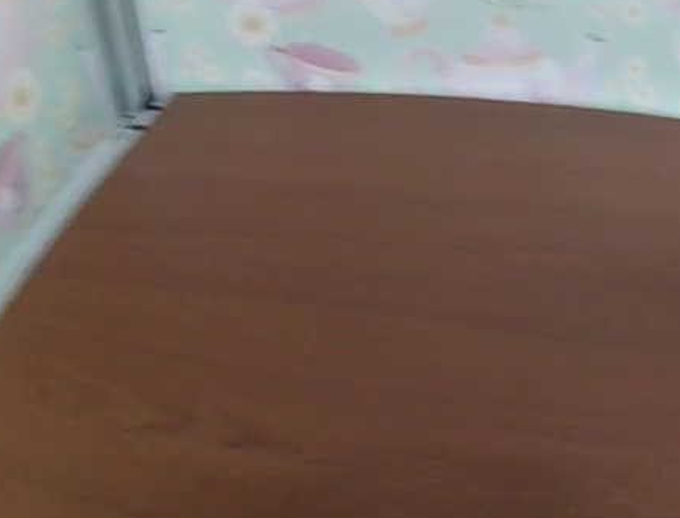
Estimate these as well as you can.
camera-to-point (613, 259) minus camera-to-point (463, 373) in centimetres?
4.0 cm.

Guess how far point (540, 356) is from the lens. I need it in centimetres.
24.6 cm.

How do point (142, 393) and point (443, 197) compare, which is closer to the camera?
Point (142, 393).

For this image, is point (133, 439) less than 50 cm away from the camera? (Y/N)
Y.

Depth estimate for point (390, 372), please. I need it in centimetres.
24.8 cm.

